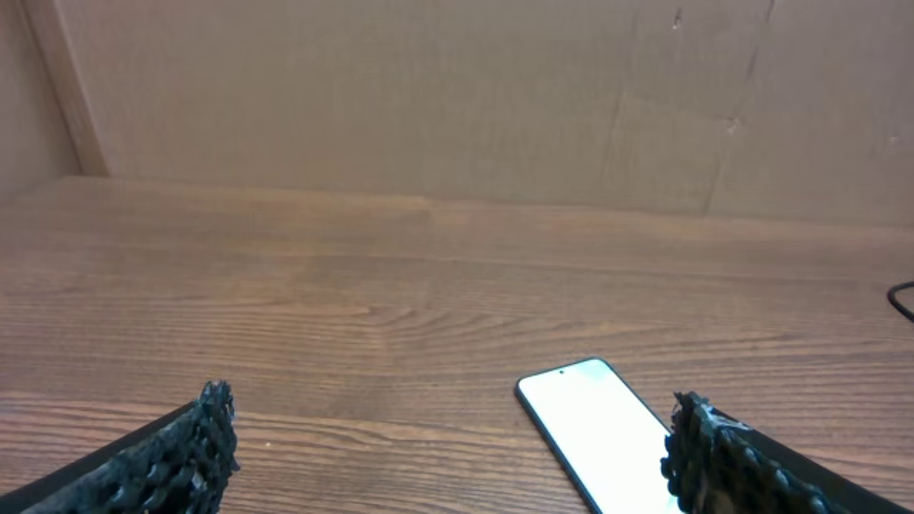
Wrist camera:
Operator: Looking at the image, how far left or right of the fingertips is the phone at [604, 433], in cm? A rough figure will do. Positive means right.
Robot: +9
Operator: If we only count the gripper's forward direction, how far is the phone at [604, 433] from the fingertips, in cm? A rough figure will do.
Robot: 14
